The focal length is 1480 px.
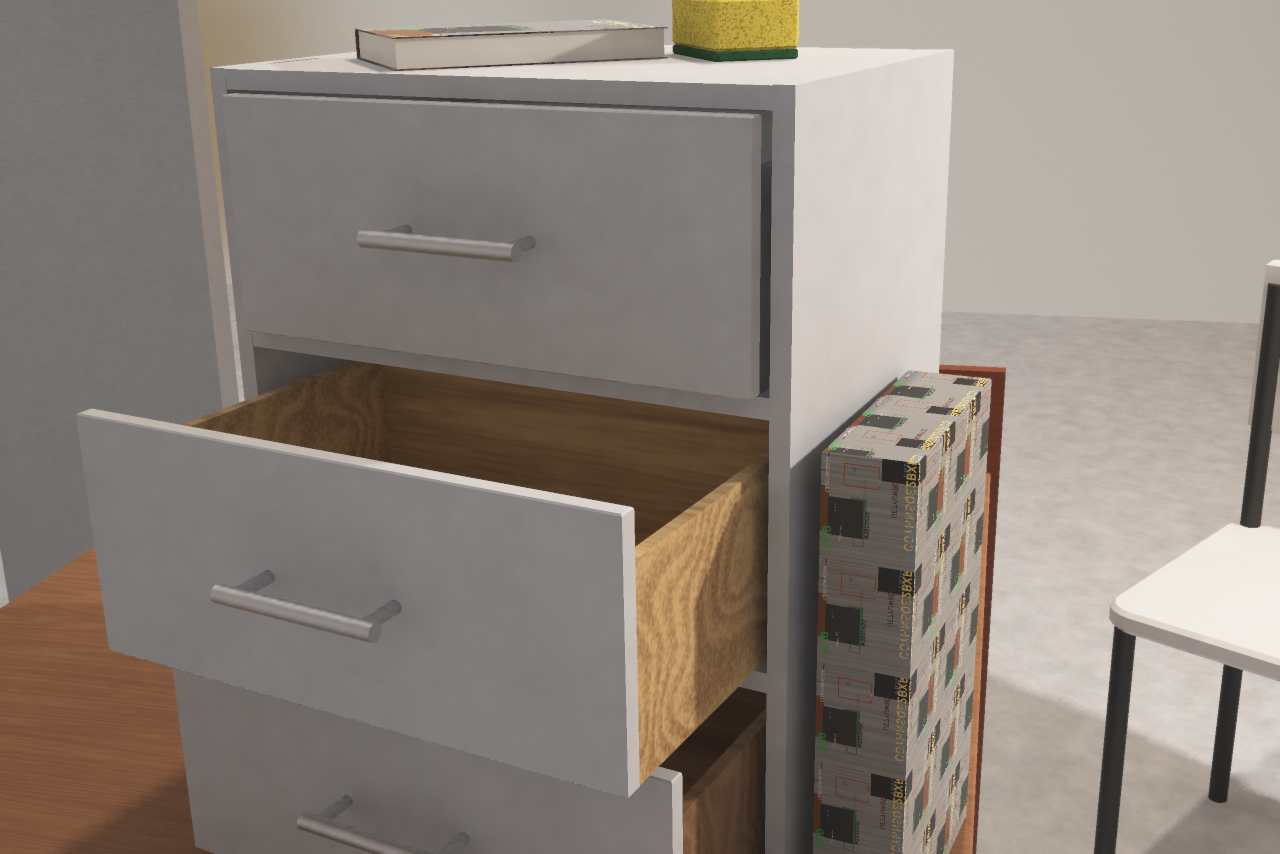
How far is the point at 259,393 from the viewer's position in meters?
1.006

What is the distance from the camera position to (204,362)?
6.761ft

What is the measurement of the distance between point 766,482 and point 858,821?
211 mm

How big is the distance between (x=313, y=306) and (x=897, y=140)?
38.1cm

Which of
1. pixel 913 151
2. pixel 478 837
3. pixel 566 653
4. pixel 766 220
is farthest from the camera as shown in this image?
pixel 913 151

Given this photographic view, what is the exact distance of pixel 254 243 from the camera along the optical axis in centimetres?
95.2

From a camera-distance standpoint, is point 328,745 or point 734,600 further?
point 328,745

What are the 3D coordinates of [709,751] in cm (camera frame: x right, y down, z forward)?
(5.2, 24.3, 110.6)

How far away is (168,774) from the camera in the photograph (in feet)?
3.668

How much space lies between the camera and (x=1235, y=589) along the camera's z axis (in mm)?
1953

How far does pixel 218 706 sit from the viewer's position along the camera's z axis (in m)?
0.948

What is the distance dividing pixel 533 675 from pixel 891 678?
0.217 meters

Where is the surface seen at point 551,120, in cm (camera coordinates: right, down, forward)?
(-4.9, -17.0, 81.9)

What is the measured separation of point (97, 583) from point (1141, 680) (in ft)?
6.284

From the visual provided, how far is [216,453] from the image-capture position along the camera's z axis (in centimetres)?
81.4

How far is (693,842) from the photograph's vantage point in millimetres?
827
